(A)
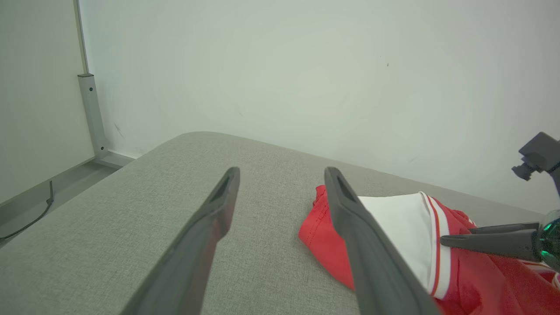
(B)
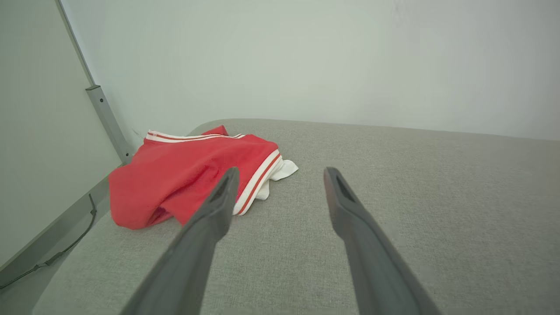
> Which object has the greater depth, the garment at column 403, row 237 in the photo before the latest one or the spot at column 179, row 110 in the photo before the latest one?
The spot at column 179, row 110 in the photo before the latest one.
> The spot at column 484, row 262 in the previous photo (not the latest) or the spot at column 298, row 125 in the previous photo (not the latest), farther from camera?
The spot at column 298, row 125 in the previous photo (not the latest).
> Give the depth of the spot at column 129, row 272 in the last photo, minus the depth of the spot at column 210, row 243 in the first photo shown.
14.3 cm.
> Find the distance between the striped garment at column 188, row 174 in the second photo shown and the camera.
~25.5 cm.
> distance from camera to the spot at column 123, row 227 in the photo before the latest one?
~24.0 cm.
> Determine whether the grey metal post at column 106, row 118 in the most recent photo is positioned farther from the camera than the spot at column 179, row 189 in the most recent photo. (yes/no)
Yes.
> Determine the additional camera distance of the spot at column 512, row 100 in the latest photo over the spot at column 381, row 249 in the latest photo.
~48.6 cm.
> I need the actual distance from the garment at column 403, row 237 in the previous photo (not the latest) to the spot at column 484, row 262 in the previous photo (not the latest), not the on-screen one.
~7.5 cm.
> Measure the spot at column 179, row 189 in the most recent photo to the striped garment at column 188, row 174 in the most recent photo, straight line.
~1.9 cm.
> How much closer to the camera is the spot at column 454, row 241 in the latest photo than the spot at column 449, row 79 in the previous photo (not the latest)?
31.5 cm.
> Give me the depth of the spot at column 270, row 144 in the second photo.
~32.1 cm.
